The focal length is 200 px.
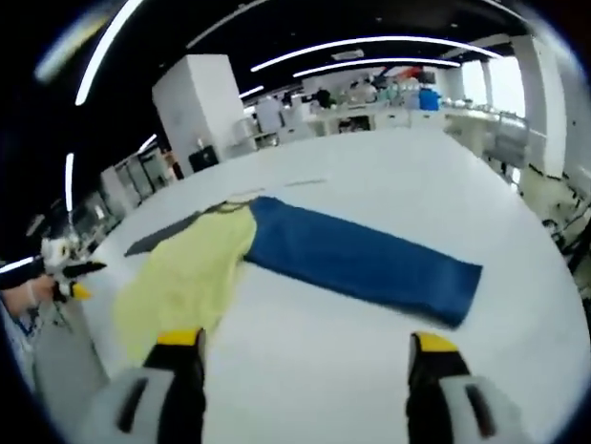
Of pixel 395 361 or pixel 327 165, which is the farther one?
pixel 327 165

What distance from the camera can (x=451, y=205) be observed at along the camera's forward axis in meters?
0.239

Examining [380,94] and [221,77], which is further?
[380,94]

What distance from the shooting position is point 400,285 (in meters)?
0.173

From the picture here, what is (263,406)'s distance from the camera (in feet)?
0.372

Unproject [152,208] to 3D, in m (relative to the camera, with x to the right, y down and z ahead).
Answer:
(-0.822, -0.095, 0.939)

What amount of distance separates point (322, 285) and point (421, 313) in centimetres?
11.0

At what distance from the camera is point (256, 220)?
37.7cm

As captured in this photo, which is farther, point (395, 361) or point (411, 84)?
point (411, 84)

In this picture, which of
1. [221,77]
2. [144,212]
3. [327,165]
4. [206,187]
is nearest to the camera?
[327,165]

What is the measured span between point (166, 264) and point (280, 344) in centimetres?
31.6

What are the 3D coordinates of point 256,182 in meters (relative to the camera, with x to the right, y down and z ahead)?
(-0.114, -0.115, 0.570)

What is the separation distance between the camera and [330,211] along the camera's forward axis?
325mm

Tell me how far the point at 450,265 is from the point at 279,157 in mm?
712

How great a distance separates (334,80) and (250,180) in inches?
242.90

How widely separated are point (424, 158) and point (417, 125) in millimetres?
1927

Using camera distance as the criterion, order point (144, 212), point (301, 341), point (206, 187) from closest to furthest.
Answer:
point (301, 341), point (206, 187), point (144, 212)

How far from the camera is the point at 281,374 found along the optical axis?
0.137m

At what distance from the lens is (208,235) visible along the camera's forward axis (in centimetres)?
38.6

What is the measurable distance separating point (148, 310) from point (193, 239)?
7.33 inches

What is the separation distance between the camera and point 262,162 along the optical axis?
77.7 cm

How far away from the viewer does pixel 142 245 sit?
51.8 centimetres

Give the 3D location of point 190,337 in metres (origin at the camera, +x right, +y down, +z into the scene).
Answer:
(-0.055, 0.057, 0.080)
